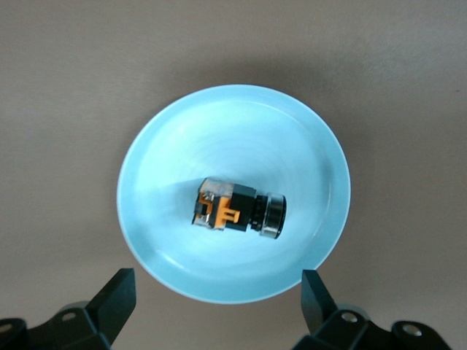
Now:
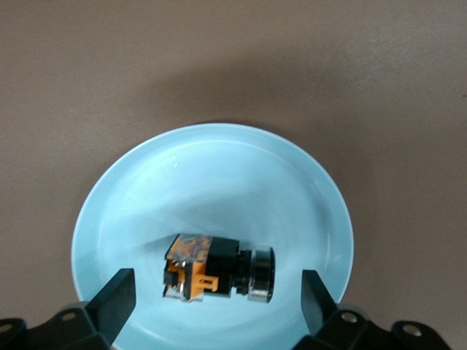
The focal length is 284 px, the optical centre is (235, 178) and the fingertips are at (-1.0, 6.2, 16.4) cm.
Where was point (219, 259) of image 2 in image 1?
[241, 198]
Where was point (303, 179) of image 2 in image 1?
[314, 143]
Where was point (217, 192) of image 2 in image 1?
[241, 146]
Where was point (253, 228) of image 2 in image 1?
[268, 180]
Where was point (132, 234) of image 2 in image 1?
[167, 173]
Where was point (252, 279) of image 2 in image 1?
[266, 218]
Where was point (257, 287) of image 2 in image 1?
[270, 225]
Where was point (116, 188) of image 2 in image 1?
[157, 134]
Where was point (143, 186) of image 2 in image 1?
[179, 135]
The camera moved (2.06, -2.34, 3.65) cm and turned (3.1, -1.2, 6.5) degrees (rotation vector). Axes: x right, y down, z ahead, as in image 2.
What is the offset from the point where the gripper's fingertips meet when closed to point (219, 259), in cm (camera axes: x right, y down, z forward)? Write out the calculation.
Same point in image 1: (241, 198)
Lens distortion: small
With the camera's turn undone = (241, 198) rotated by (-3.1, 1.2, -6.5) degrees = (250, 212)
Shift in y = 212 - 259 = -47 px
Pixels from centre = 212 - 178 = 34 px
Depth = (focal length * move down - pixels from centre * move ahead) / shift = (284 * (-2.34) - 34 * 3.65) / (-47) = (-664.56 - 124.1) / (-47) = -788.66 / (-47) = 16.8 cm
Right of the camera = (x - centre x) * depth / focal length = (219 - 235) * 16.8 / 284 = -0.9 cm
Down from the camera = (y - centre y) * depth / focal length = (259 - 178) * 16.8 / 284 = 4.8 cm
From the fingertips = (right, down, depth) - fingertips = (-0.9, 4.8, 16.8) - (-1.0, 6.2, 16.4) = (0.1, -1.4, 0.4) cm
Between the fingers? maybe
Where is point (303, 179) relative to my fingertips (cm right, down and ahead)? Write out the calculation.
Same point in image 1: (314, 143)
Lens distortion: small
With the camera's turn undone = (314, 143) rotated by (-3.1, 1.2, -6.5) degrees = (316, 149)
Shift in y = 149 - 179 = -30 px
Pixels from centre = 149 - 178 = -29 px
Depth = (focal length * move down - pixels from centre * move ahead) / shift = (284 * (-2.34) - (-29) * 3.65) / (-30) = (-664.56 - (-105.85)) / (-30) = -558.71 / (-30) = 18.6 cm
Right of the camera = (x - centre x) * depth / focal length = (303 - 235) * 18.6 / 284 = 4.5 cm
Down from the camera = (y - centre y) * depth / focal length = (179 - 178) * 18.6 / 284 = 0.1 cm
From the fingertips = (right, down, depth) - fingertips = (4.5, 0.1, 18.6) - (-1.0, 6.2, 16.4) = (5.5, -6.1, 2.2) cm
Between the fingers? no
